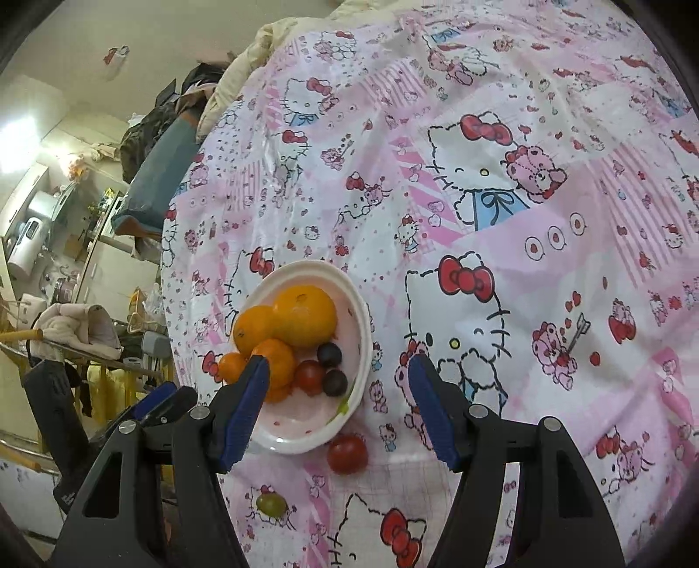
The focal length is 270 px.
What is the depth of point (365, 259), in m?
0.257
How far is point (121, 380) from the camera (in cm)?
129.2
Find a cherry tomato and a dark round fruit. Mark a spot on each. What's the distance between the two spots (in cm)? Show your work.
Cherry tomato: pixel (348, 456), depth ~ 18.7 cm
Dark round fruit: pixel (336, 379), depth ~ 22.5 cm
Gap across the image ~ 5.7 cm
Depth gap = 22.5 - 18.7 = 3.8 cm
Straight-line distance = sqrt(gap across the image**2 + depth gap**2) = sqrt(5.7**2 + 3.8**2) = 6.9 cm
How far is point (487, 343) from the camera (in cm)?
16.2
